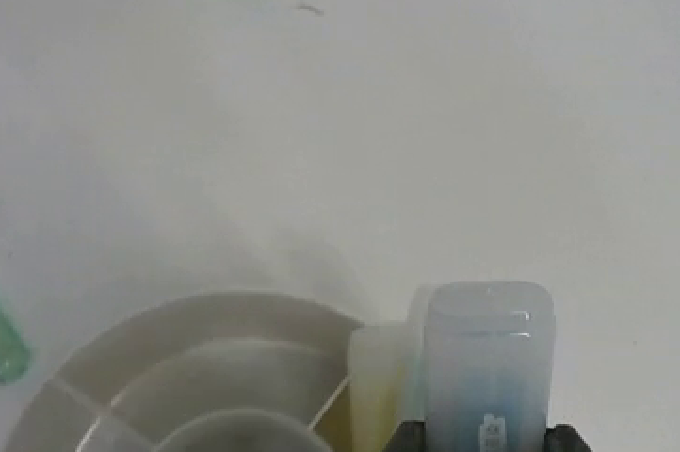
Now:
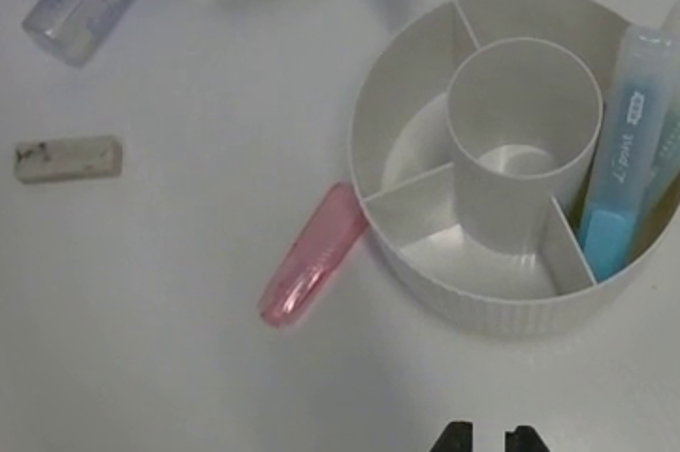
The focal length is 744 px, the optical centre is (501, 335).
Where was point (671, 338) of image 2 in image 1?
out of view
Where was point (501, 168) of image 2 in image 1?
out of view
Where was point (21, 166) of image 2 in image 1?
out of view
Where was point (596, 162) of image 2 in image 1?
out of view
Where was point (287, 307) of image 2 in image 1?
out of view
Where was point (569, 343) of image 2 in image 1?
out of view
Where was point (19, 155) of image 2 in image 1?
out of view
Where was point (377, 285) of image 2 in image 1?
out of view
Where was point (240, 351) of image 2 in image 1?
out of view
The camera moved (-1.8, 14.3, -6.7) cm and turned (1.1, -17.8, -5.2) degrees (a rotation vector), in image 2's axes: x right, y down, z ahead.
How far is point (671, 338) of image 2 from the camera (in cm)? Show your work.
Same point in image 1: out of view, so can't triangulate
Depth ~ 39.1 cm
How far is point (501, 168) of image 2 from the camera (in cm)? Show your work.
Same point in image 1: out of view, so can't triangulate
Depth ~ 35.3 cm
